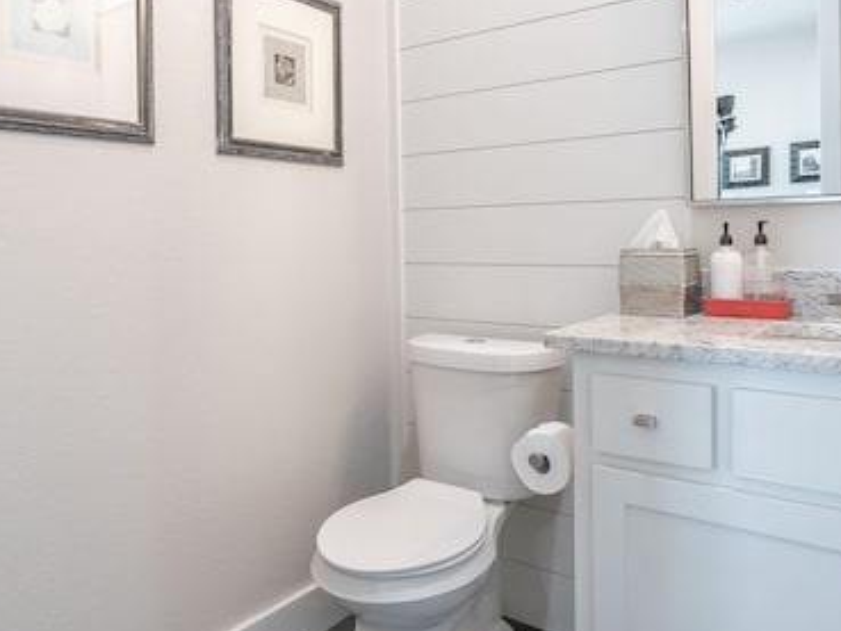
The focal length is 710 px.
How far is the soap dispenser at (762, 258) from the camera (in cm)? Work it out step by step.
Edges: (758, 220), (766, 298)
Physical size ≈ 17.5 cm
Apparent size = √((766 − 758)² + (298 − 220)²) = 78 px
Depth = focal length × physical size / apparent size = 710 × 17.5 / 78 = 159.3 cm
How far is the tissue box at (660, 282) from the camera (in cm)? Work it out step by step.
Edges: (618, 282), (702, 282)
Physical size ≈ 19.3 cm
Apparent size = 702 − 618 = 84 px
Depth = focal length × physical size / apparent size = 710 × 19.3 / 84 = 163.1 cm
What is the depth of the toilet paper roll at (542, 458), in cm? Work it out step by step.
Edges: (542, 423), (542, 496)
Physical size ≈ 15.9 cm
Apparent size = 496 − 423 = 73 px
Depth = focal length × physical size / apparent size = 710 × 15.9 / 73 = 154.6 cm
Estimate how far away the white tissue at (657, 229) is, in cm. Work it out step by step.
Edges: (627, 245), (681, 245)
Physical size ≈ 12.7 cm
Apparent size = 681 − 627 = 54 px
Depth = focal length × physical size / apparent size = 710 × 12.7 / 54 = 167.0 cm
